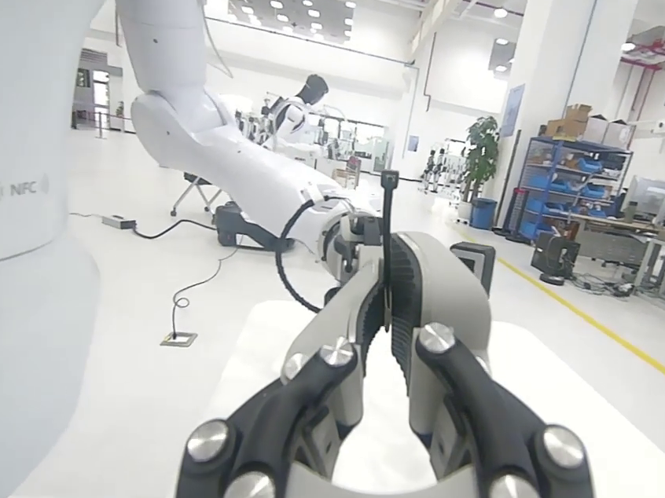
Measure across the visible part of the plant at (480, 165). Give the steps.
Real size ~ 122.0 cm
Edge pixels: (478, 193), (485, 117)
Apparent size = sqrt((485 - 478)**2 + (193 - 117)**2) = 76 px
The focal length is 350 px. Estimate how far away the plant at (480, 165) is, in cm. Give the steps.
Depth = focal length * real size / apparent size = 350 * 122.0 / 76 = 561.8 cm
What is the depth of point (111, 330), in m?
1.62
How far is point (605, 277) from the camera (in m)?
3.76
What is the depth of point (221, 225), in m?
2.91
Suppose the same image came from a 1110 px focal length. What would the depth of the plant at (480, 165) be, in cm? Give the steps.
Depth = focal length * real size / apparent size = 1110 * 122.0 / 76 = 1781.8 cm
